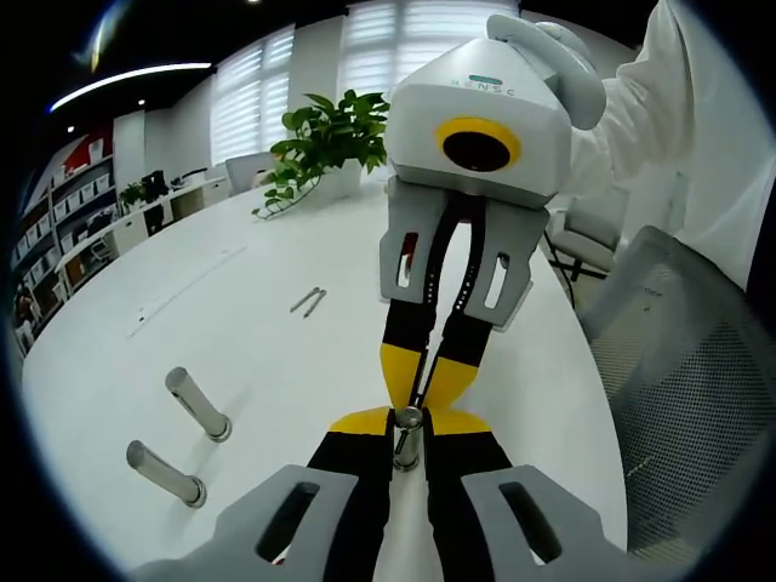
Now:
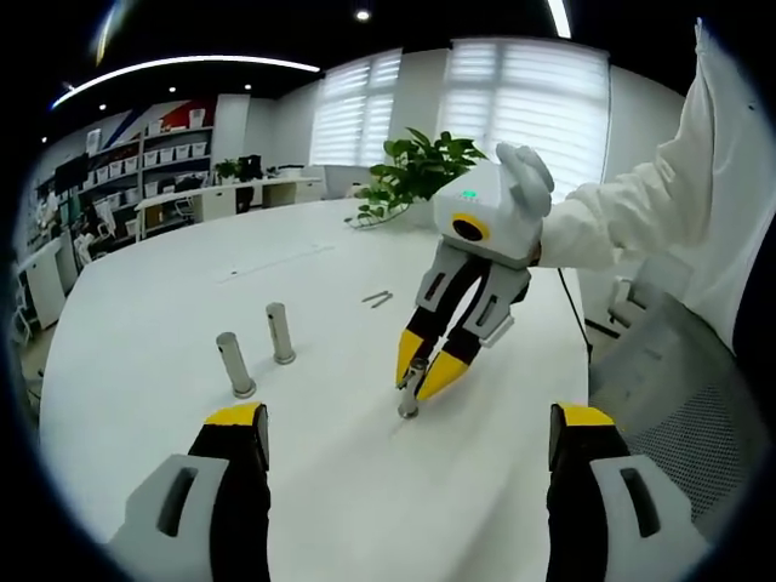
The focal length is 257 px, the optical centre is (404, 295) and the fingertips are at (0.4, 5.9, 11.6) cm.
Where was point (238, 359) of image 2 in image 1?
[161, 468]
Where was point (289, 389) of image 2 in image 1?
[238, 475]
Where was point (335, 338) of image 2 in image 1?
[270, 378]
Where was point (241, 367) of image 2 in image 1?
[172, 474]
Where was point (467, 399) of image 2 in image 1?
[469, 409]
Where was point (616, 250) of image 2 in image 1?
[611, 172]
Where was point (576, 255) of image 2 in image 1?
[575, 179]
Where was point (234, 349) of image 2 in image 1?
[150, 461]
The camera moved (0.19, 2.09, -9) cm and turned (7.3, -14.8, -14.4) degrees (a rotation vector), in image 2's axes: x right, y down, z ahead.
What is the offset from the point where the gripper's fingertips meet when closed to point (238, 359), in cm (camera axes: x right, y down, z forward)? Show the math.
In image 1: (161, 468)
Lens distortion: too large to triangulate
Estimated depth ≈ 18.5 cm
Right of the camera ≈ -14.4 cm
Down from the camera ≈ 5.5 cm
From the fingertips = (right, down, depth) - fingertips = (-14.4, 5.5, 18.5) - (0.4, 5.9, 11.6) = (-14.8, -0.4, 6.9) cm
Would closing now pinch that exact spot? no
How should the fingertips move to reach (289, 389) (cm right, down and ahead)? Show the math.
In image 1: (238, 475)
Lens distortion: too large to triangulate
Estimated depth ≈ 22.0 cm
Right of the camera ≈ -11.2 cm
Down from the camera ≈ 9.1 cm
From the fingertips = (right, down, depth) - fingertips = (-11.2, 9.1, 22.0) - (0.4, 5.9, 11.6) = (-11.6, 3.2, 10.4) cm
Would closing now pinch that exact spot? no
